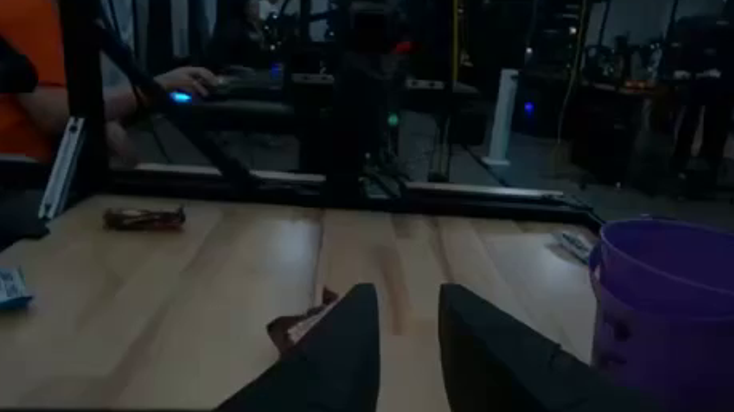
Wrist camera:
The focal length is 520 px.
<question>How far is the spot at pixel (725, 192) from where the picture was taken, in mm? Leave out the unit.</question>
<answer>4448</answer>
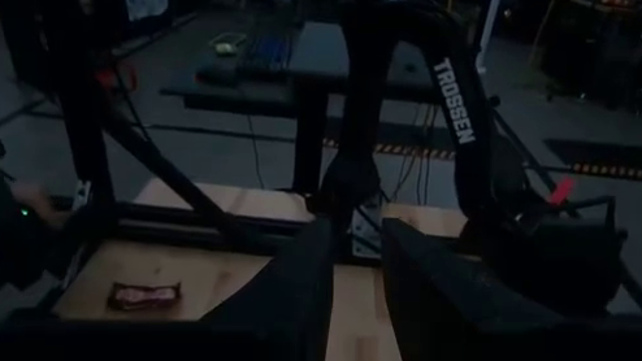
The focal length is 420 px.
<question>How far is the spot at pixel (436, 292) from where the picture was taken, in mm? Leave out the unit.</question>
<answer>77</answer>
